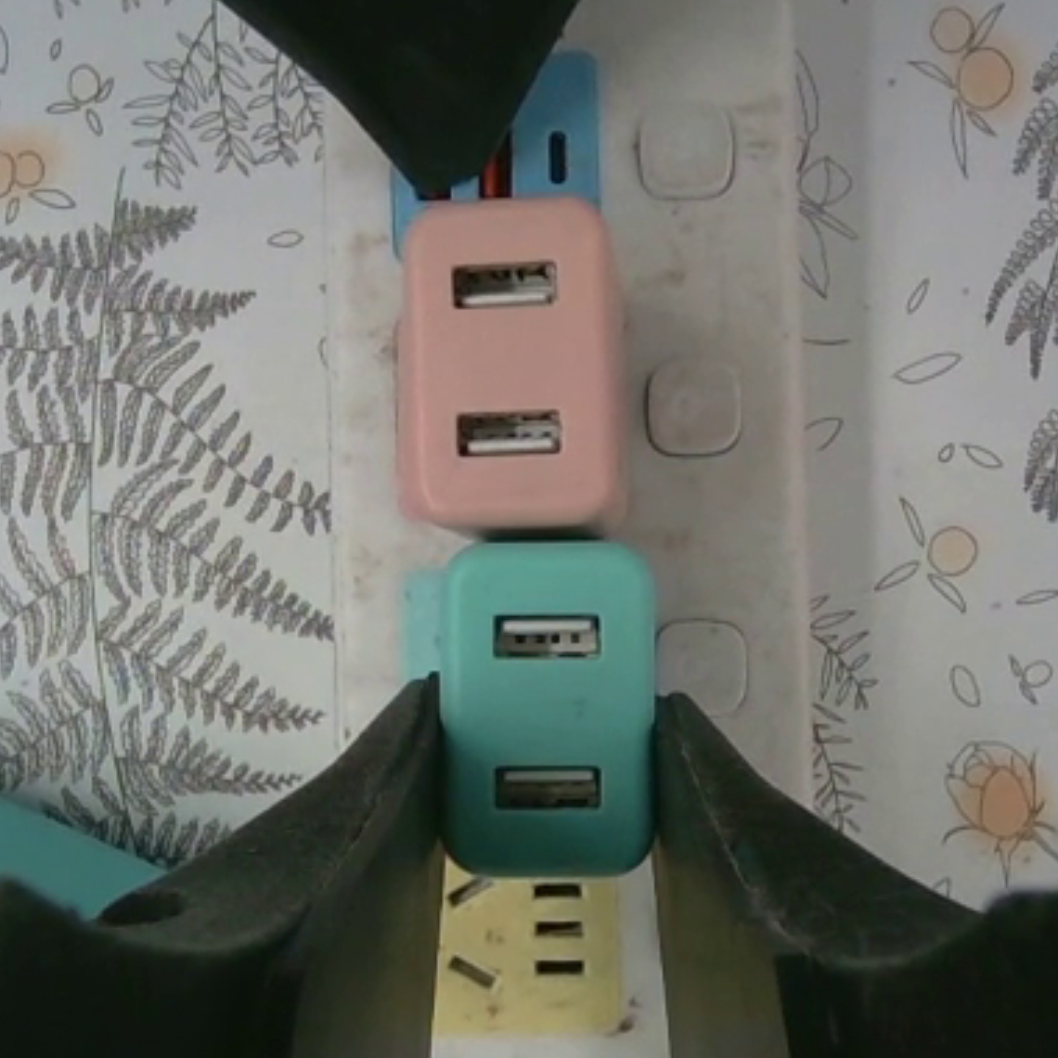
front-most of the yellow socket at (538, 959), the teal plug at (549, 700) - the teal plug
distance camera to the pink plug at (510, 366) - 13 cm
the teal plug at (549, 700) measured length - 4 cm
